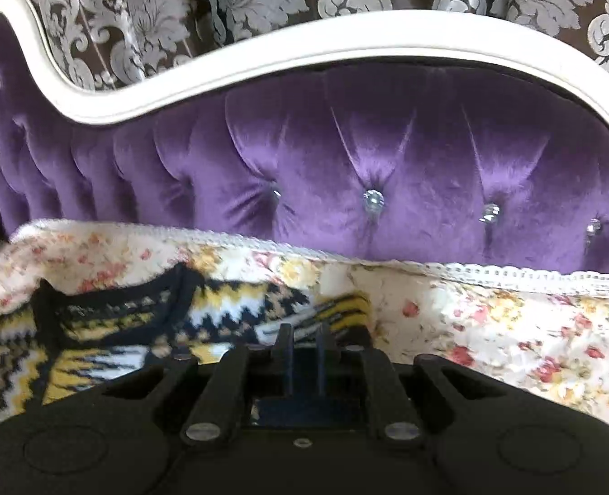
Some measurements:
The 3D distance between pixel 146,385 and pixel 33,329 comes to 27.0 centimetres.
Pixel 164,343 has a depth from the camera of 21.5 centimetres.
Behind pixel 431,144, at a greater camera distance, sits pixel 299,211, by 5.9 centimetres.
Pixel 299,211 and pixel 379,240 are 7.0 centimetres apart.
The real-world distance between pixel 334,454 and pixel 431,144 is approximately 22.0 centimetres.
